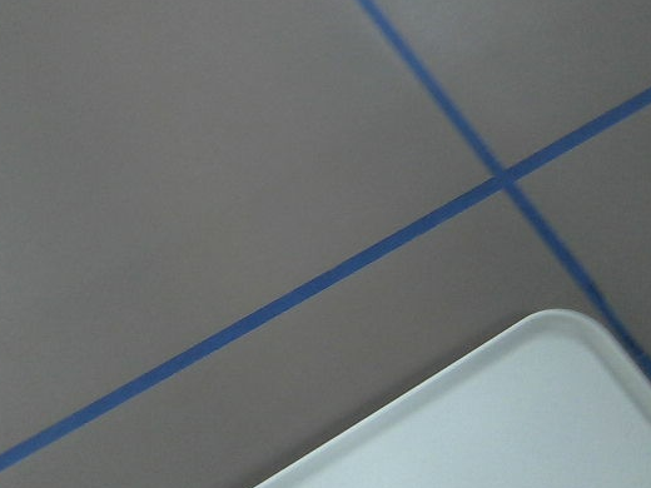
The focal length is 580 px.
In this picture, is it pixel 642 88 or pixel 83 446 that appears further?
pixel 642 88

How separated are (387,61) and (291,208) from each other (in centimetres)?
13.1

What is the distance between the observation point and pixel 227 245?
39.7 centimetres

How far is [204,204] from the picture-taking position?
0.41 m

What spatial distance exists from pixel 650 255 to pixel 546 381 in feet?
0.35

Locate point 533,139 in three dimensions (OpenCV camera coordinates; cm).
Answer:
(14.2, -7.1, 40.2)

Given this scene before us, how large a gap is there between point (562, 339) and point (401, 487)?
13.3 centimetres

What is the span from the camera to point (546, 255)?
38.1 centimetres

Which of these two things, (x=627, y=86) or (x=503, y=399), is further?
(x=627, y=86)

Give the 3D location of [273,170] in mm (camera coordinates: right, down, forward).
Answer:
(-37, -52, 410)

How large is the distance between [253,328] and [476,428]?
0.15m

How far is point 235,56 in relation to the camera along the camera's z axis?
0.44 metres

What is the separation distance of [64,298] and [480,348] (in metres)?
0.28

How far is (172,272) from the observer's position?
0.40 meters

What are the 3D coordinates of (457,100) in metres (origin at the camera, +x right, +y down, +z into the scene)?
(0.093, -0.101, 0.414)

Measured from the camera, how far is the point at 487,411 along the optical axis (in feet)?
1.17

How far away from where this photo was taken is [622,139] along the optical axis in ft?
1.30

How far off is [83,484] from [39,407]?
0.193 feet

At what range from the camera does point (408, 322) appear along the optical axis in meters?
0.38

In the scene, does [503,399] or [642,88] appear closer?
[503,399]

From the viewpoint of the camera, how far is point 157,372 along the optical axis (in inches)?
14.93
